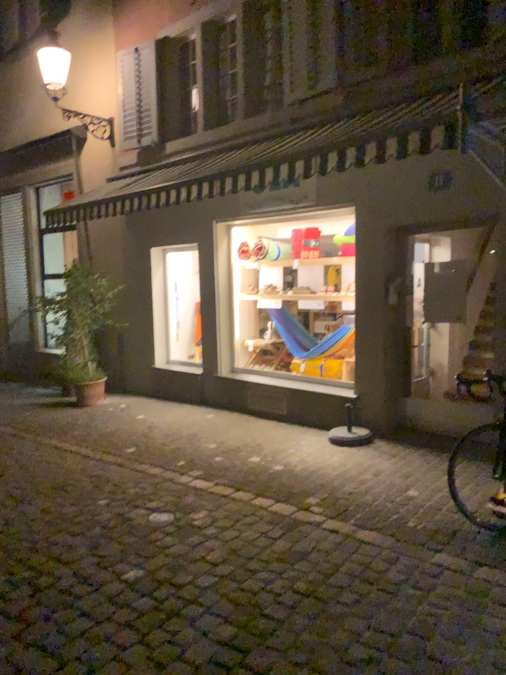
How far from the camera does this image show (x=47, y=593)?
303 cm

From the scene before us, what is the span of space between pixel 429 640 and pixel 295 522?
1.39 metres

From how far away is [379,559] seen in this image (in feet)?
10.9

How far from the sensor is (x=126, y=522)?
3943 mm

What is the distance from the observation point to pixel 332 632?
2627 millimetres

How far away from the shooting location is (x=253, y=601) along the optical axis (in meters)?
2.91

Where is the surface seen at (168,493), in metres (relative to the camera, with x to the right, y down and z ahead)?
(-0.67, 1.30, 4.48)

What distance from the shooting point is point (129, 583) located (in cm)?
312

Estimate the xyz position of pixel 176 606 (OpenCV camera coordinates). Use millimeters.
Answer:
(-387, 1419, 2877)

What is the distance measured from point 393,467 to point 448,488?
115 centimetres

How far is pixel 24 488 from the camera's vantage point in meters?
4.62

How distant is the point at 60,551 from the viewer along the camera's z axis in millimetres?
3518

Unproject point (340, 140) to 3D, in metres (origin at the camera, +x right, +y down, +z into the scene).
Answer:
(0.71, -1.53, 4.50)

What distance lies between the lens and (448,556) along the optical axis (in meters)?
3.32
